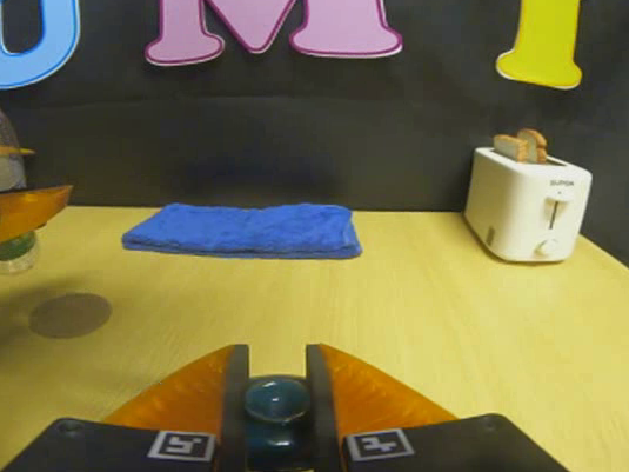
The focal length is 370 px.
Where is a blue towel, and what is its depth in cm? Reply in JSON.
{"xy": [301, 231], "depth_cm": 57.1}
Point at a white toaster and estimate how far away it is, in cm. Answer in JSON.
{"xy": [526, 199], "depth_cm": 41.3}
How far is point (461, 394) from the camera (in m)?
0.25
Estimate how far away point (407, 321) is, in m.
0.37
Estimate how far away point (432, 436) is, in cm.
6.7
